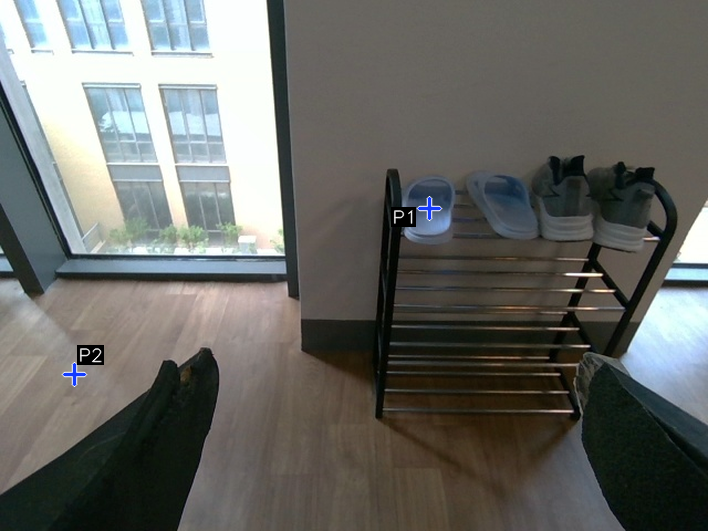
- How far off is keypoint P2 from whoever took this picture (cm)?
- 114.1 cm.
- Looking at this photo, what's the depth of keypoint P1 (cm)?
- 78.8 cm or so.
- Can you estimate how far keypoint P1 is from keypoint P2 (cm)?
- I'd say 100.8 cm.
